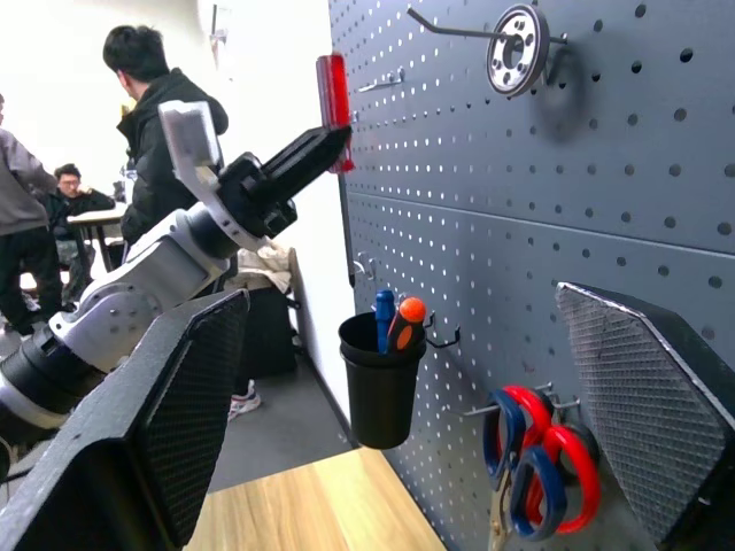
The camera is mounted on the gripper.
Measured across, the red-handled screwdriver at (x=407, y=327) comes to 3 cm.
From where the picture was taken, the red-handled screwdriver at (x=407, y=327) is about 37 cm away.
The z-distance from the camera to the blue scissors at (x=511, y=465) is 29 cm.
